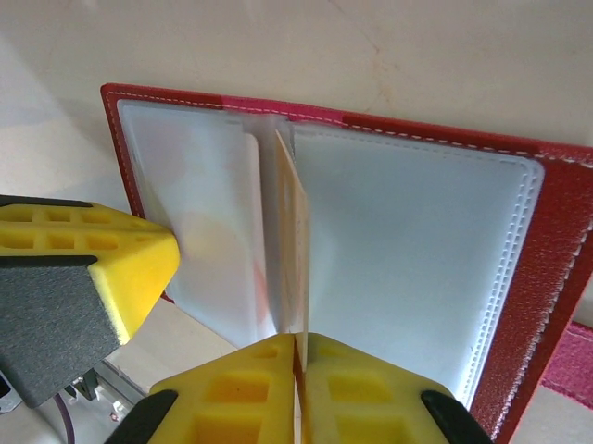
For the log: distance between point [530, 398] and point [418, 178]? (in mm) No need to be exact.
62 millimetres.

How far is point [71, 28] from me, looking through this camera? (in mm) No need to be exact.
145 millimetres.

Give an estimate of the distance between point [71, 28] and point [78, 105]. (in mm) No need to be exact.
33 millimetres.

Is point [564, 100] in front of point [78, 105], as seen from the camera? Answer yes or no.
Yes.

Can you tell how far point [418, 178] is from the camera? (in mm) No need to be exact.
85 millimetres.

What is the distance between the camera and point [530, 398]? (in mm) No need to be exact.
89 millimetres.

